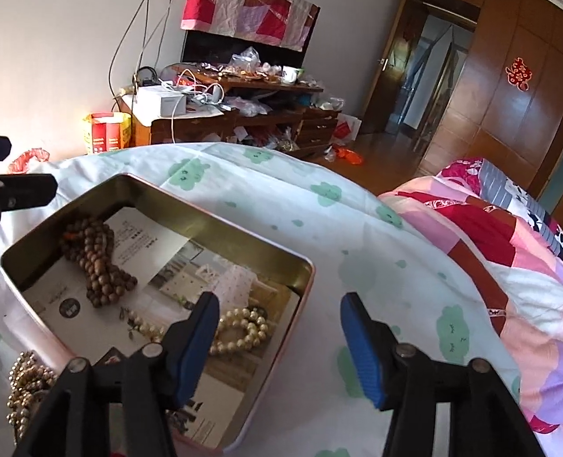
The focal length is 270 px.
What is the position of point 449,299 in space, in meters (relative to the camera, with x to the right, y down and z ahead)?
(0.190, 0.080, 0.256)

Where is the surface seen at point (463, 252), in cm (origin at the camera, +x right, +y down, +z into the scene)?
(33.7, 4.3, 41.6)

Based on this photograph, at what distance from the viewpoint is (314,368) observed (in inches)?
7.06

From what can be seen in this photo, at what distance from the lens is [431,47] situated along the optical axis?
3.015 m

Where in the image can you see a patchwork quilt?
[528, 272]

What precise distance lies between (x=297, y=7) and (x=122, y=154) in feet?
5.397

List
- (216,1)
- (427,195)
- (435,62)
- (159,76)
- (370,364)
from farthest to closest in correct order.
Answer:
(435,62)
(159,76)
(216,1)
(427,195)
(370,364)

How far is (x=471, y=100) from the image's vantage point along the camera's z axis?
203.2 centimetres

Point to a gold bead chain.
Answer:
(23, 387)

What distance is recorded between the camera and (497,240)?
1.744ft

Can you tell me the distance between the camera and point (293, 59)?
159.9 centimetres

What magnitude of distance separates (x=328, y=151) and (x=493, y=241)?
5.601 feet

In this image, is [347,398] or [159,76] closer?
[347,398]

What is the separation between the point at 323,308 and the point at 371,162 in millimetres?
2474

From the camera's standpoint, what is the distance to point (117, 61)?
0.968 meters

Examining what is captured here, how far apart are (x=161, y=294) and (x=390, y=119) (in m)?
4.204

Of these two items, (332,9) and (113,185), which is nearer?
(113,185)

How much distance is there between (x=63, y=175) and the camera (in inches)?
9.46

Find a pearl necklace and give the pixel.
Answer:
(237, 332)

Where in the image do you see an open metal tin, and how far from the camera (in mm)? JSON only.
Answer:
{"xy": [215, 223], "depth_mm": 215}

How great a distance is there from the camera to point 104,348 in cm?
14.1

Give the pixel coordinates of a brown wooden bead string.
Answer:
[103,266]
